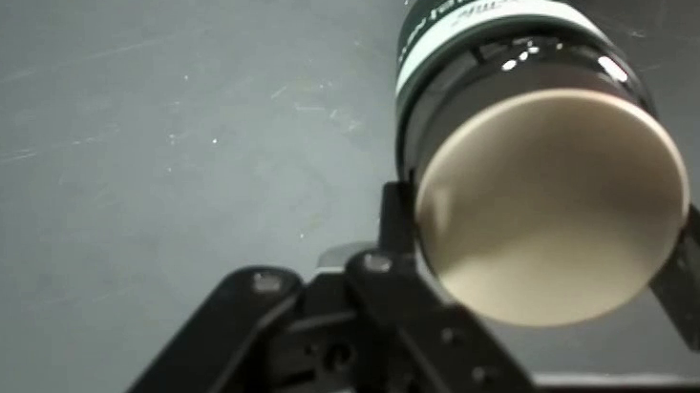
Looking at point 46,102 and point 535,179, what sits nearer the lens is point 535,179.
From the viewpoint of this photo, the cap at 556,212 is 14.2 centimetres away.
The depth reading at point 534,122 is 13.5 centimetres.
